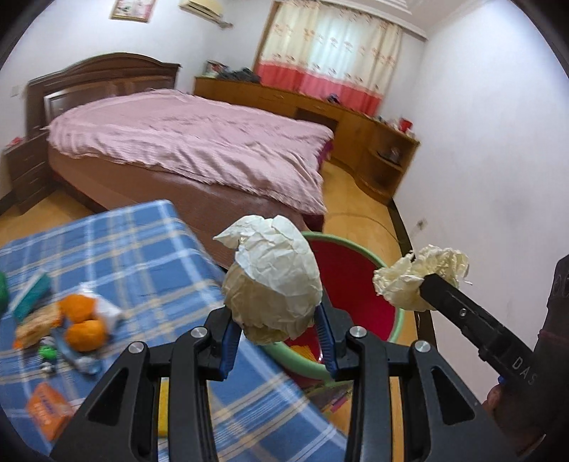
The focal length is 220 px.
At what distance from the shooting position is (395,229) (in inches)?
71.30

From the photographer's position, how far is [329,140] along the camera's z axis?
5.900ft

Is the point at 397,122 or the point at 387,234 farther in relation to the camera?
the point at 397,122

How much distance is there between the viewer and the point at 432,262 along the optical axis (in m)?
0.126

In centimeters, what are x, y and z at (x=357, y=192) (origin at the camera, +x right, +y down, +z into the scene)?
(82.0, -46.1, 225.6)

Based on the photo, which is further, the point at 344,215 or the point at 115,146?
the point at 344,215

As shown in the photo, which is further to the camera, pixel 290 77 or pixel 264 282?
pixel 290 77

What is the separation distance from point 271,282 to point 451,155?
1.717 metres

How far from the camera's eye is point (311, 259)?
0.275 feet

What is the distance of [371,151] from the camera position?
2.202 m

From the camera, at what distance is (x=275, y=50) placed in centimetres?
231.5

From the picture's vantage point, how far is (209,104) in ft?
5.888

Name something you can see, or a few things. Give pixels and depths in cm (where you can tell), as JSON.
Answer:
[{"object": "large crumpled paper ball", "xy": [274, 281], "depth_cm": 7.3}, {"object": "teal box", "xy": [30, 293]}, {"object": "pink-covered bed", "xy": [192, 141], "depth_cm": 81.4}, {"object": "blue checked table", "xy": [142, 256], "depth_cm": 27.3}, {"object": "orange packet", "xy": [47, 409]}]

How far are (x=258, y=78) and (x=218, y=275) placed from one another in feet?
10.584

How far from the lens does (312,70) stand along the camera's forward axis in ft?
8.032

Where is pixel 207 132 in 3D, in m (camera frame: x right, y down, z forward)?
(-0.391, -0.538, 1.014)

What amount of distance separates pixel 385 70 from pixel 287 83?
1436 mm

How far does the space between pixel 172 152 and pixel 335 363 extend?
875mm
